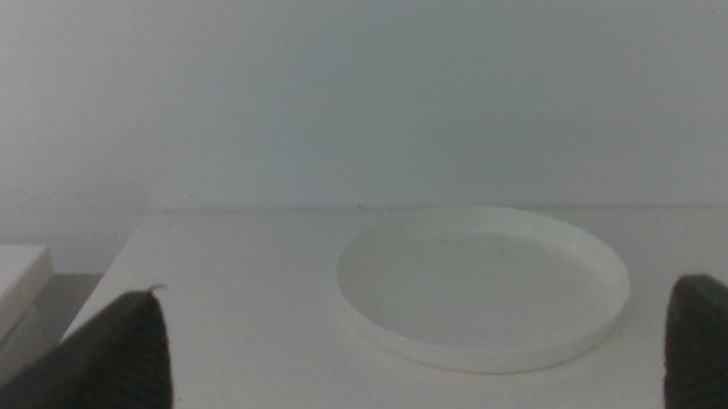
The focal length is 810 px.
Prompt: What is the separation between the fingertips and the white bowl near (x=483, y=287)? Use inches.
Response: approx. 16.8 in

